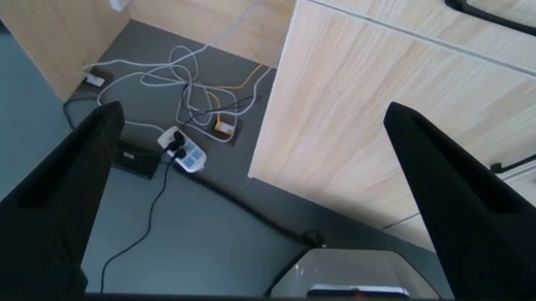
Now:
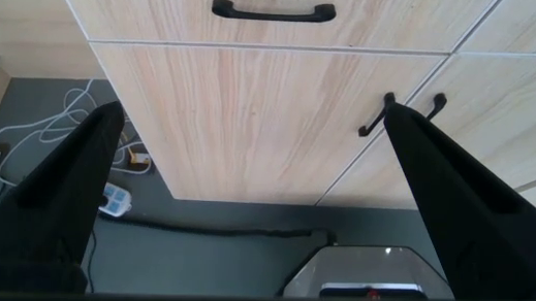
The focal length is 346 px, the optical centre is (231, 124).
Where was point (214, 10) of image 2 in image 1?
[446, 0]
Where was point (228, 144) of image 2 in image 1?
[345, 137]
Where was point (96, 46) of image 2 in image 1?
[302, 4]
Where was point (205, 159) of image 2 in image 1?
[311, 144]
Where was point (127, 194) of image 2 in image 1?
[204, 155]
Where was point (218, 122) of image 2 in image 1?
[354, 111]
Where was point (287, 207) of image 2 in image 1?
[350, 221]
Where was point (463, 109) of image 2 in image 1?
out of view
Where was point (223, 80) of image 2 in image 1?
[393, 72]
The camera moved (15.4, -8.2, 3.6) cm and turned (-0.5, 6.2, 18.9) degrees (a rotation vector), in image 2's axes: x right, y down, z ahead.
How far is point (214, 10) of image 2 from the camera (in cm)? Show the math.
Match in image 1: (446, 0)
Lens distortion: small
Without the rotation = (446, 0) rotated by (0.5, -6.2, -18.9) degrees = (350, -51)
Shift in x = 350 - 214 = 136 px
Pixels from centre = 350 - 231 = 119 px
Depth = (focal length * move right - pixels from centre * move ahead) / shift = (346 * 15.4 - 119 * 3.6) / 136 = (5328.4 - 428.4) / 136 = 4900 / 136 = 36.0 cm
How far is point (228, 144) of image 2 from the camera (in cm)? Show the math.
Match in image 1: (345, 137)
Lens distortion: small
Without the rotation = (345, 137) rotated by (0.5, -6.2, -18.9) degrees = (303, 103)
Shift in x = 303 - 228 = 75 px
Pixels from centre = 303 - 231 = 72 px
Depth = (focal length * move right - pixels from centre * move ahead) / shift = (346 * 15.4 - 72 * 3.6) / 75 = (5328.4 - 259.2) / 75 = 5069.2 / 75 = 67.6 cm
